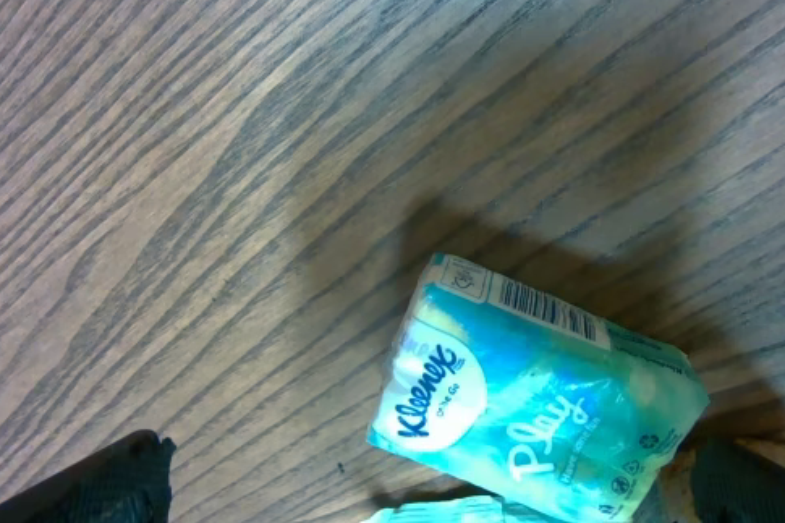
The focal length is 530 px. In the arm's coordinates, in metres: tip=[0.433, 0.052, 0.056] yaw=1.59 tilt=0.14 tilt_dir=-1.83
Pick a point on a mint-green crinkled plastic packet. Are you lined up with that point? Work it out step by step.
Mint-green crinkled plastic packet: pixel (539, 402)
Going straight down, the gripper lands at: (462, 359)
Error right in the picture ≈ 0.019 m
Error up in the picture ≈ -0.010 m
Picture right, in the arm's axes = (cos(yaw), sin(yaw)) = (cos(1.59), sin(1.59)) = (-0.019, 1.000)
Picture up, in the arm's axes = (-sin(yaw), cos(yaw)) = (-1.000, -0.019)
Move = error right × picture right + error up × picture up = 0.019 × (-0.019, 1.000) + (-0.010) × (-1.000, -0.019) = (0.010, 0.019) m
Goal = tip + move = (0.433, 0.052) + (0.010, 0.019) = (0.443, 0.071) m
Length of the move = √(0.010² + 0.019²) = 0.021 m
Lined up (within 0.02 m)? 0.021 ≥ 0.02, so no
